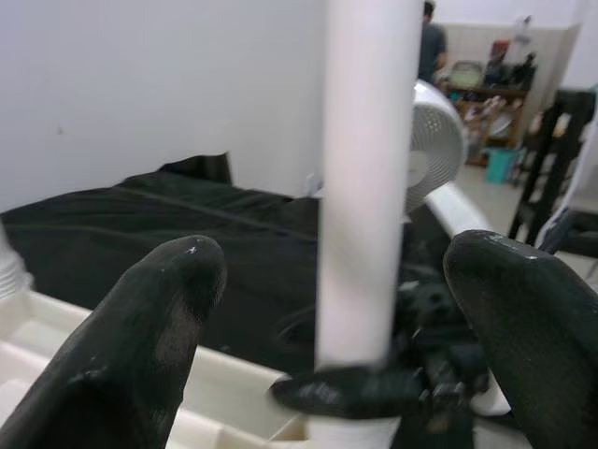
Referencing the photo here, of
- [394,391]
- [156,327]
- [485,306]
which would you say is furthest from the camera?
[394,391]

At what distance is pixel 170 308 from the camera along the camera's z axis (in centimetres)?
6.9

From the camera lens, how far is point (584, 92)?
74.8 centimetres

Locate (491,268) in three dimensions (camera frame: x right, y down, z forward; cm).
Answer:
(4.1, 1.0, 8.3)

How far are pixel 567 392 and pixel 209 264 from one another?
2.86 inches

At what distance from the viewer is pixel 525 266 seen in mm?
75

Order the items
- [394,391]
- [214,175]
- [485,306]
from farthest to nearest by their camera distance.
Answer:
[214,175] → [394,391] → [485,306]

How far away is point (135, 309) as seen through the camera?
2.50 inches

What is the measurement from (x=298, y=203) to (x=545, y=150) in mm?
697

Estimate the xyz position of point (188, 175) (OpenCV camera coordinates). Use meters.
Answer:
(-0.233, -0.100, 0.767)

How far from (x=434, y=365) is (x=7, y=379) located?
312 millimetres

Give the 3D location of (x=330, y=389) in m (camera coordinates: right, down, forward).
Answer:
(0.012, 0.071, 0.163)

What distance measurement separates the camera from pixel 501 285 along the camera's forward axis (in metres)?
0.080

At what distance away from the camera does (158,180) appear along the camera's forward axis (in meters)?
0.709

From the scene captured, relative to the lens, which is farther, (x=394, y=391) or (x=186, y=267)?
(x=394, y=391)

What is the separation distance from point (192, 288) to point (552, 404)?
70mm

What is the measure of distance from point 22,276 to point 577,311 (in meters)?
0.373

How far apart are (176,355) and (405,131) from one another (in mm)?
131

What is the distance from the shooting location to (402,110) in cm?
15.8

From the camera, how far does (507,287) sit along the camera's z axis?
0.077 metres

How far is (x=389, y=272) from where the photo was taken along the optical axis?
0.545 ft

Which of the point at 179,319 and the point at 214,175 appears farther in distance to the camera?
the point at 214,175

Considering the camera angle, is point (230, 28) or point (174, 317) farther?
point (230, 28)
